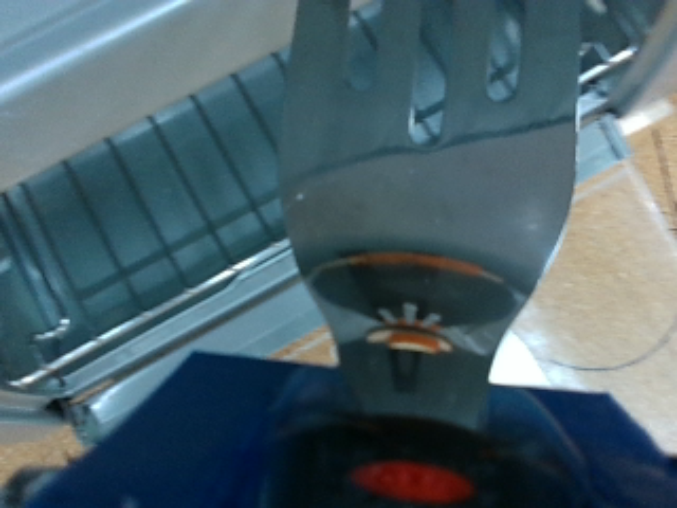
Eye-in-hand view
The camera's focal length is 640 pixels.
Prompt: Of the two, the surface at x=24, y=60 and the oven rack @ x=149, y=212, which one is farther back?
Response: The oven rack @ x=149, y=212

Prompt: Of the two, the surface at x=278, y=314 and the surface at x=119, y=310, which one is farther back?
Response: The surface at x=278, y=314

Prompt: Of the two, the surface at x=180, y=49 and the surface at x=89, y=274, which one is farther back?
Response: The surface at x=89, y=274

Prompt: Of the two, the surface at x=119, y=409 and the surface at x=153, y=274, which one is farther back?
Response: The surface at x=119, y=409

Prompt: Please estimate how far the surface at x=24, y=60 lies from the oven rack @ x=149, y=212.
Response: ~0.111 m

